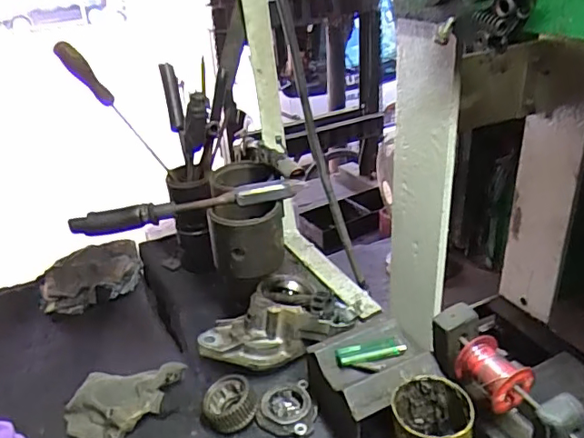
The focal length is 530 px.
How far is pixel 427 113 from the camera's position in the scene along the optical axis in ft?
2.60

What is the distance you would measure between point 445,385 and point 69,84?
0.67 m

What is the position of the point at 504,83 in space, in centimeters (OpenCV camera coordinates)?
(36.7, -23.4, 91.2)

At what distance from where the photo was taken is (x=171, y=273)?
93.9cm

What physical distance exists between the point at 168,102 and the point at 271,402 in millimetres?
512

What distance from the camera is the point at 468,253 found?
2.32 m

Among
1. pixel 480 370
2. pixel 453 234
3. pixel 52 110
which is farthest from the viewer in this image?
pixel 453 234

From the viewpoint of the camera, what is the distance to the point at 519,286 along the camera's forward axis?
111.3 centimetres

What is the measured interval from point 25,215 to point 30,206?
2.8 cm

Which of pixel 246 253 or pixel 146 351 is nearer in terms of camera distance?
pixel 246 253

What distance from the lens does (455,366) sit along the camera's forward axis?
53.9 cm

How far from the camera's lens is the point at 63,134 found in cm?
88.2

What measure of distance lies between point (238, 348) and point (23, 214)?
0.61 meters

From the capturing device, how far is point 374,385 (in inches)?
22.21

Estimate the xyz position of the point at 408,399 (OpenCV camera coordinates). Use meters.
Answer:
(0.120, 0.186, 0.544)

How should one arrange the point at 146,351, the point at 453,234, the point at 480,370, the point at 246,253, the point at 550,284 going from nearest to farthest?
the point at 480,370 → the point at 246,253 → the point at 146,351 → the point at 550,284 → the point at 453,234

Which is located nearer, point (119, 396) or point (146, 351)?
point (119, 396)

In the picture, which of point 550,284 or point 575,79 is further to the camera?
point 550,284

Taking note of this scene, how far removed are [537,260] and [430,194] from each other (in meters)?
0.39

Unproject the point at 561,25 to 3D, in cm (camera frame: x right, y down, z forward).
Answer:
(27.8, -19.9, 54.5)

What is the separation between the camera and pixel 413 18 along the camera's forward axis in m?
0.72

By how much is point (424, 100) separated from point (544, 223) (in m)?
0.41

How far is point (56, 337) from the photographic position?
810 millimetres
